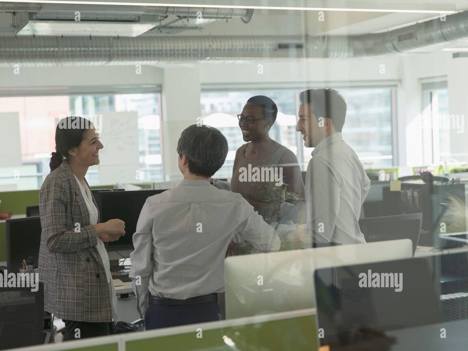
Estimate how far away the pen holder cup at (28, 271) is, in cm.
282.8
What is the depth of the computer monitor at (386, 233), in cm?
266.2
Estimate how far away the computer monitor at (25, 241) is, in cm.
290.8
